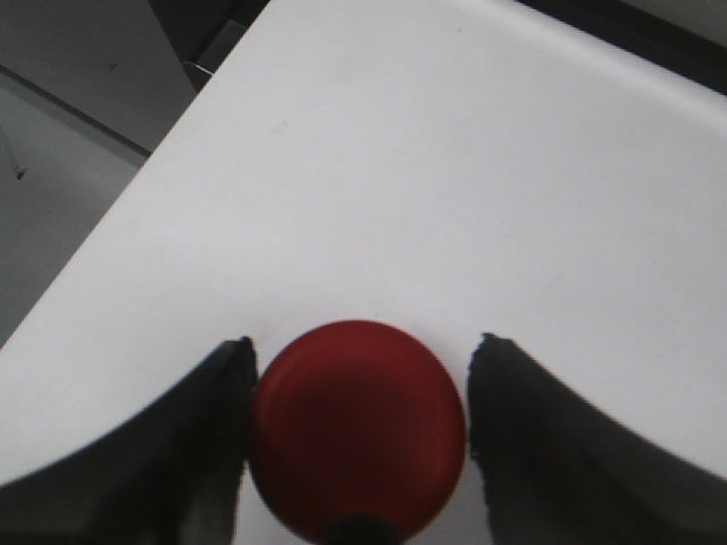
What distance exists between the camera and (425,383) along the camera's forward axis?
9.9cm

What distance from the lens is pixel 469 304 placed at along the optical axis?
0.592ft

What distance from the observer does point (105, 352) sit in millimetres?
176

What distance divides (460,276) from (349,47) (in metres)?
0.097

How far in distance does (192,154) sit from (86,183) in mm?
955

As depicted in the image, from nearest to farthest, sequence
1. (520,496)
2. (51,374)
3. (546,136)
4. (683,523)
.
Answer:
(683,523), (520,496), (51,374), (546,136)

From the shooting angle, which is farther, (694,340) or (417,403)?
(694,340)

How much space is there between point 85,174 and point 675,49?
104.8 centimetres

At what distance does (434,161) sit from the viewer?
0.196m

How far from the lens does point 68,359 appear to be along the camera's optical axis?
176 mm

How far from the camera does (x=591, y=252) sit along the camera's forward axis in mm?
185

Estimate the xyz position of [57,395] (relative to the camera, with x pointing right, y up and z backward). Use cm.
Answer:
(-9.4, -4.6, -17.3)

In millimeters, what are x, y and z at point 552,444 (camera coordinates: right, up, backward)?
(27, -28, -81)

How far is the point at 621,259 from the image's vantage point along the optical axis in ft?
0.605

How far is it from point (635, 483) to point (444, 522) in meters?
0.108

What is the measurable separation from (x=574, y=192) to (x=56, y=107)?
44.94 inches

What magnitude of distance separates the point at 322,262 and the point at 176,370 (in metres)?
0.057

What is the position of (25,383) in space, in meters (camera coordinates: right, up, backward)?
(-0.105, -0.042, -0.174)

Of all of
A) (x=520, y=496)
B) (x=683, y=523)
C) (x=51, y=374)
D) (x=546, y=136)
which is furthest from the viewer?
(x=546, y=136)

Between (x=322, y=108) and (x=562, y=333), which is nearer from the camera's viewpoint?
(x=562, y=333)

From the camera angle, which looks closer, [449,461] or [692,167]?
[449,461]

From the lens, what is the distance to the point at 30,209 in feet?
3.358

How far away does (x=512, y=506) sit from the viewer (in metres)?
0.091
